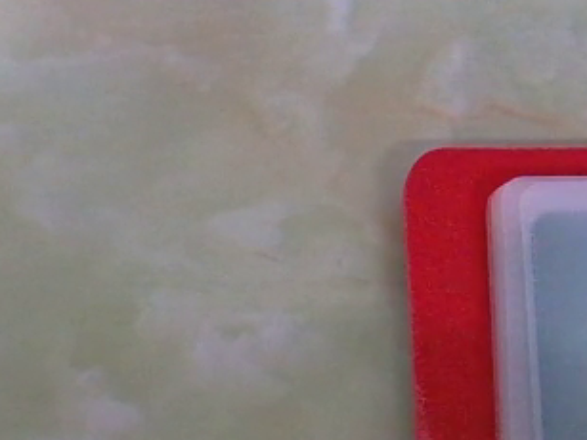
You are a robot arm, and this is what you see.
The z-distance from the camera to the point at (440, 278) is 11.0 cm.
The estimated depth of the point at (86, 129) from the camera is 11.1 cm.
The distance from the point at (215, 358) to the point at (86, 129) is 3.9 cm.
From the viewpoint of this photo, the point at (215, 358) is 10.5 cm away.
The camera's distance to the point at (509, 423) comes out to 10.6 cm.
